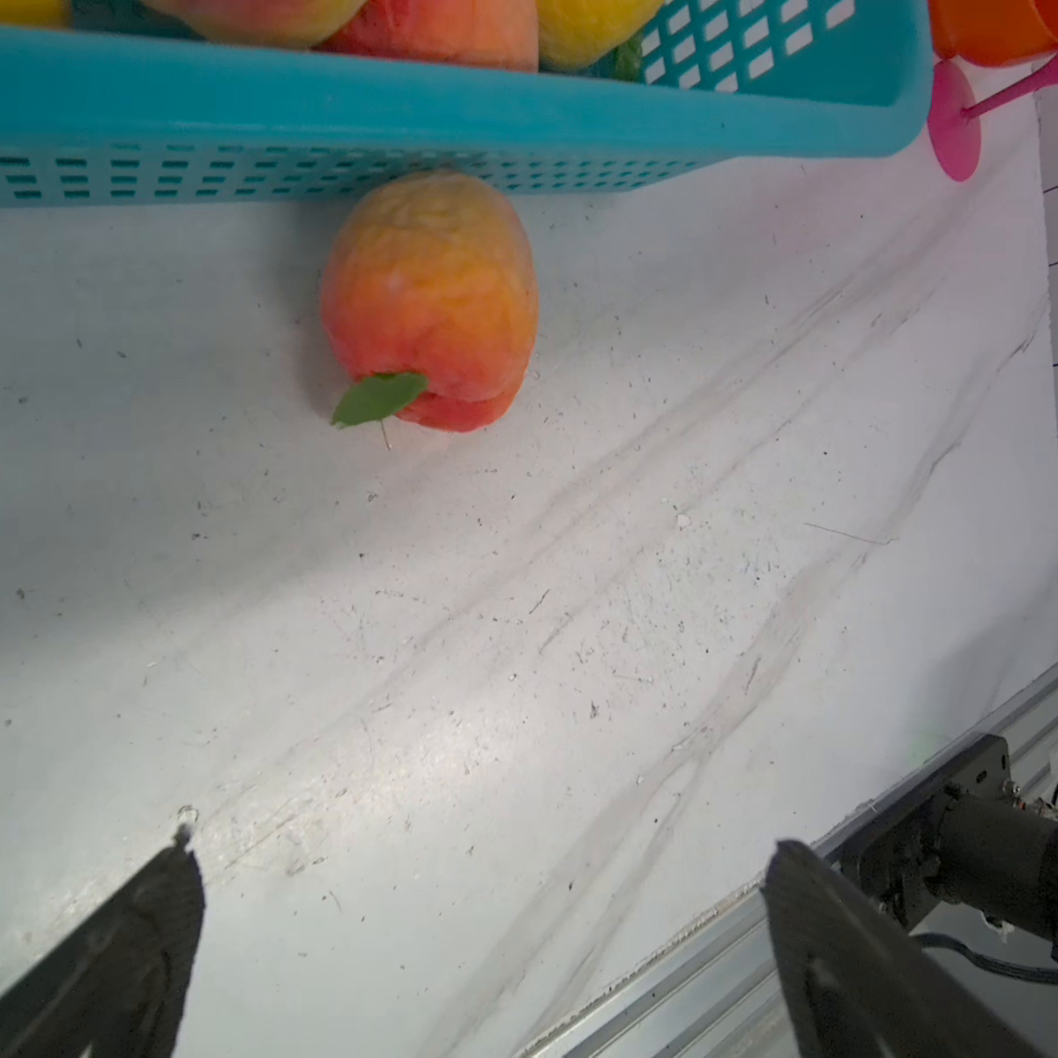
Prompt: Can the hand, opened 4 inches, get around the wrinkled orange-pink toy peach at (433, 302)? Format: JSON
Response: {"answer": true}

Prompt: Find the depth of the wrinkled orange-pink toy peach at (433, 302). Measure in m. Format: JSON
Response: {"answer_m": 0.154}

